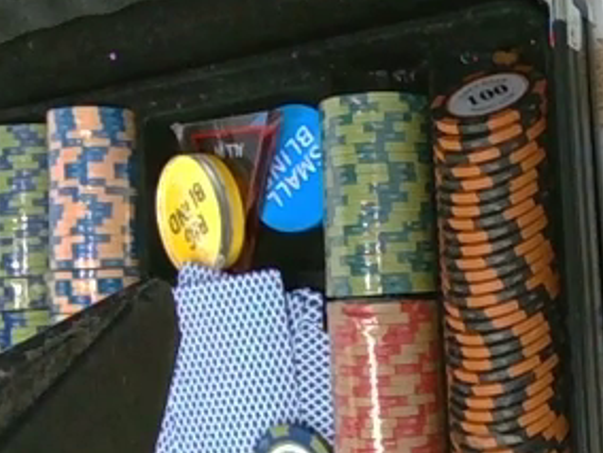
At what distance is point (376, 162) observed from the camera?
305 millimetres

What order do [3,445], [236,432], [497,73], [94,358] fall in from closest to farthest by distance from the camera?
[3,445] → [94,358] → [497,73] → [236,432]

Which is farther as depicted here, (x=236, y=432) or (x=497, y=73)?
(x=236, y=432)

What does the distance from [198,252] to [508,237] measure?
0.145 meters

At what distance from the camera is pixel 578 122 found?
0.901 feet

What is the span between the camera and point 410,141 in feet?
0.998

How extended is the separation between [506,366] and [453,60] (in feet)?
0.333

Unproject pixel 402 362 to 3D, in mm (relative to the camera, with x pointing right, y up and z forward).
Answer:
(33, -44, 298)

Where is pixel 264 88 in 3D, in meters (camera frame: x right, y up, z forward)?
(-0.013, 0.053, 0.353)

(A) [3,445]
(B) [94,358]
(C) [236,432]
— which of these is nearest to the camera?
(A) [3,445]

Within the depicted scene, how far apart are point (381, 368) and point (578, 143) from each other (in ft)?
0.315

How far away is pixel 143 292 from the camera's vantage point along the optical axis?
14.1cm

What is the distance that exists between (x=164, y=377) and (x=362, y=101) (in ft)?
0.577

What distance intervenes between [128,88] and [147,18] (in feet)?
0.111

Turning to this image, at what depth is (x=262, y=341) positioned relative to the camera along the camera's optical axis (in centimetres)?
35.5

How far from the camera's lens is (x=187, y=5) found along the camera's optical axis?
14.27 inches

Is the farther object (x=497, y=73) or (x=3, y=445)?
(x=497, y=73)

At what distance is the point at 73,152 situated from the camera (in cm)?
39.8

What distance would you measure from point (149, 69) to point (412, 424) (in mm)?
187

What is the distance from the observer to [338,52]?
0.325 m

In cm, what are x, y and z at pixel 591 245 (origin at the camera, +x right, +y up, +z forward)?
(9.0, -0.6, 27.5)

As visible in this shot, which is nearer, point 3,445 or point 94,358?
point 3,445

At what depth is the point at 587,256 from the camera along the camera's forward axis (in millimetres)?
273
